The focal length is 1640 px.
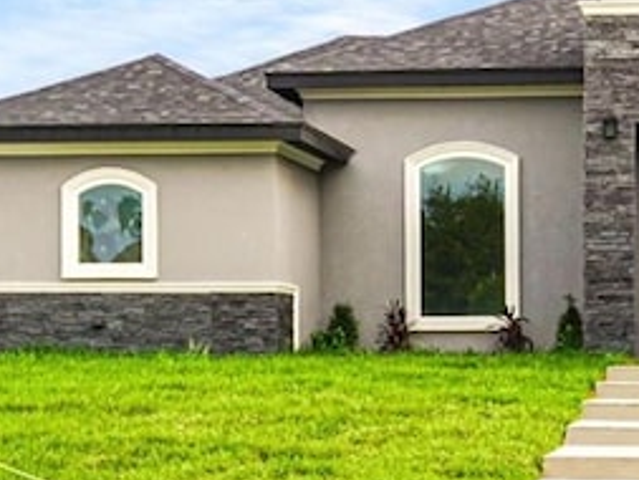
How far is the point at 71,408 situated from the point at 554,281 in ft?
23.1

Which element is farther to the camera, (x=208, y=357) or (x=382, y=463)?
(x=208, y=357)

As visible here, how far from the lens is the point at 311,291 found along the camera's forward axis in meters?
19.2

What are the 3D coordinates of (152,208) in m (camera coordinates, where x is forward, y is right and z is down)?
(18.20, -1.81, -0.34)

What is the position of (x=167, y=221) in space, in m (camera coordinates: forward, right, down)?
(18.13, -1.64, -0.21)

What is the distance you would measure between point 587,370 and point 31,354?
6.18 m

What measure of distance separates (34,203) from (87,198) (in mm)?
604

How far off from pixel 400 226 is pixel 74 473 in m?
8.66

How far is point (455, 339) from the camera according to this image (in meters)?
19.0

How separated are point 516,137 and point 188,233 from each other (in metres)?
4.00

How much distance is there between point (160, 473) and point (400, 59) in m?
9.44

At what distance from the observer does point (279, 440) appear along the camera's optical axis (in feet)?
39.1

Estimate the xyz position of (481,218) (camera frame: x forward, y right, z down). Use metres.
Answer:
(19.13, 1.89, -0.25)

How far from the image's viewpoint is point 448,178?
63.2 ft

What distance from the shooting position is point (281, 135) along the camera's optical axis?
57.3ft

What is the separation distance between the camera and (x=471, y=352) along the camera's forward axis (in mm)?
18375

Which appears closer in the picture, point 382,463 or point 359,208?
point 382,463

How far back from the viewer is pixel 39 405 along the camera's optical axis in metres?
13.8

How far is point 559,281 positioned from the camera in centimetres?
1884

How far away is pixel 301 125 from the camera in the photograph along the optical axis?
17527 mm

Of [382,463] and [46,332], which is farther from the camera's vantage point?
[46,332]
